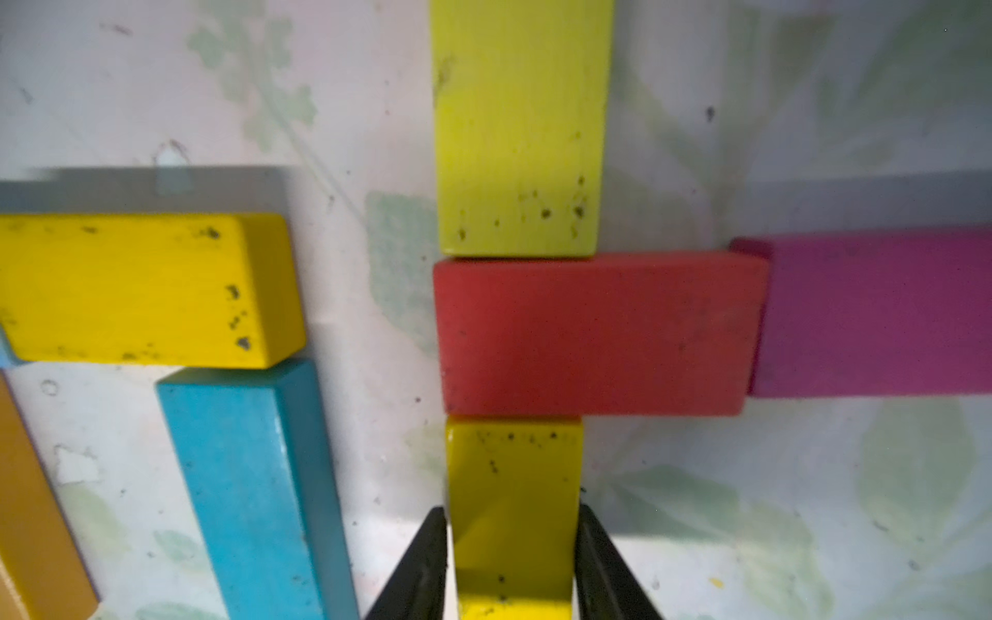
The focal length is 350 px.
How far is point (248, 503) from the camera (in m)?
0.085
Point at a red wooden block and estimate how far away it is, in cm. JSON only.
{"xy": [595, 336], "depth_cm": 6.7}
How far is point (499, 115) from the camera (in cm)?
5.8
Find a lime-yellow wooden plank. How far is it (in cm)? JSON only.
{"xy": [518, 124], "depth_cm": 5.8}
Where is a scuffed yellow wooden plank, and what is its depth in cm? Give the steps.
Pixel: (512, 472)
Endpoints: (449, 518), (577, 518)
Span in pixels = 577 - 449 = 128 px
Real span ≈ 2.9 cm
Depth = focal length × real span / span in pixels = 350 × 2.9 / 128 = 7.9 cm
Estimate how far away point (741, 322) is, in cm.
6.3
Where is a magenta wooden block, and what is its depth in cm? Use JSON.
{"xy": [874, 314], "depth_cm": 6.2}
